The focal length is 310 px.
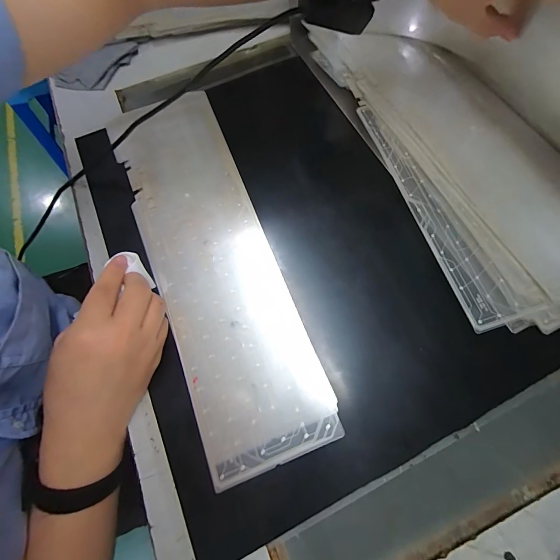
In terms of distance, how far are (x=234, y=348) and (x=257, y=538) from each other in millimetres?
144

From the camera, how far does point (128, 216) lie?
0.354 metres

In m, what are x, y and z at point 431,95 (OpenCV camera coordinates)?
(0.175, -0.213, 0.349)

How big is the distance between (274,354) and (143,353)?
11.0 cm

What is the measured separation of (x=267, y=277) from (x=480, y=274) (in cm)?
20.0

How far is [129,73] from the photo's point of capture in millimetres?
446

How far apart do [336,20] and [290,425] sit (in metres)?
0.382

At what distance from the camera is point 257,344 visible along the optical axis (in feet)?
0.942

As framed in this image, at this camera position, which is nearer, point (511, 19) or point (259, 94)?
point (511, 19)

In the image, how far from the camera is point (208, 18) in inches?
17.19

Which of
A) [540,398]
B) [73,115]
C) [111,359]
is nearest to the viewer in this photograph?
[111,359]

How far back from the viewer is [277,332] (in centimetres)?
29.0

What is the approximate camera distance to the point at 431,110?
344 mm

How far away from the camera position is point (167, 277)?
1.033 ft

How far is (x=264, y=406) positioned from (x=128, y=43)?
0.522 metres

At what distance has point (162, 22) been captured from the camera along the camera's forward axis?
43.8 cm

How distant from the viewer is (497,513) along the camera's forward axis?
0.240 meters

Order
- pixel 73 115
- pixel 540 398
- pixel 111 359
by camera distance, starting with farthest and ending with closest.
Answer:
1. pixel 73 115
2. pixel 540 398
3. pixel 111 359

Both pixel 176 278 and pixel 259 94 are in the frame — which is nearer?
pixel 176 278

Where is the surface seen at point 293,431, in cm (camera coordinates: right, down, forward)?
(1.1, 12.6, 26.0)

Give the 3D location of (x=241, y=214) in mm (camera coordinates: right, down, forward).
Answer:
(-42, -71, 337)

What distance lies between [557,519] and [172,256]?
1.284 feet

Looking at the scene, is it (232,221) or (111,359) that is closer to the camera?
(111,359)
